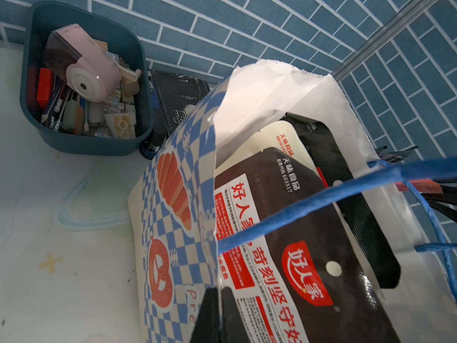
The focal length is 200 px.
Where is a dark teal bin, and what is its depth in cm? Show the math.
Pixel: (51, 15)
Edges: (83, 153), (92, 14)
Apparent size = √((92 - 83)² + (153 - 14)²) = 139 px
Physical size ≈ 23.6 cm
Depth = focal length × physical size / apparent size = 200 × 23.6 / 139 = 34.0 cm
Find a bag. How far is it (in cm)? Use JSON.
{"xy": [267, 88], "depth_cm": 17.1}
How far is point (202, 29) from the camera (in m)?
0.435
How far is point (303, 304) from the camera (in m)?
0.157
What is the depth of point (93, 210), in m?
0.302
